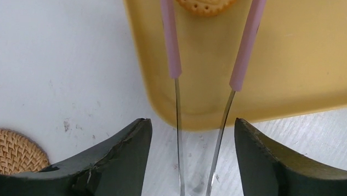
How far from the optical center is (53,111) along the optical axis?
8.16 inches

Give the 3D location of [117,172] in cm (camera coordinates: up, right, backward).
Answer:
(-2.8, -2.1, -9.1)

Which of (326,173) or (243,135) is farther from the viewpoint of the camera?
(243,135)

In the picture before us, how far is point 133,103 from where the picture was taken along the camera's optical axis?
19.2 centimetres

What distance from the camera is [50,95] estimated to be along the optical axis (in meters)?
0.205

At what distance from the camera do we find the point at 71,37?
0.190 m

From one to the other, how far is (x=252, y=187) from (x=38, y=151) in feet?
0.626

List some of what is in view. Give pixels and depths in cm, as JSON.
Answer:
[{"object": "white table", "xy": [40, 43], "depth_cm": 19.6}, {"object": "yellow-orange tray", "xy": [314, 70], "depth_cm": 15.7}]

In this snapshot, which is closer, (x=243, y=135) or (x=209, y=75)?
(x=243, y=135)

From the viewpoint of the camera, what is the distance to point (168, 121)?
17.8cm

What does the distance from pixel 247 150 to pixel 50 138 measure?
0.175 metres

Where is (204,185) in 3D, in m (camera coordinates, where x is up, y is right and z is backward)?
(-0.072, 0.026, -0.195)

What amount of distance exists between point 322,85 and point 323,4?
0.055 meters

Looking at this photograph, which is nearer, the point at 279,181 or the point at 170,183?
the point at 279,181

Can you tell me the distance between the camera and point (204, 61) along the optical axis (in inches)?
6.74

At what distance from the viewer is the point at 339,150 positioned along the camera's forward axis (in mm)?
168

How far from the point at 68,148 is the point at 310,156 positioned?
0.198 metres

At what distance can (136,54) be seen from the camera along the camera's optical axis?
172mm
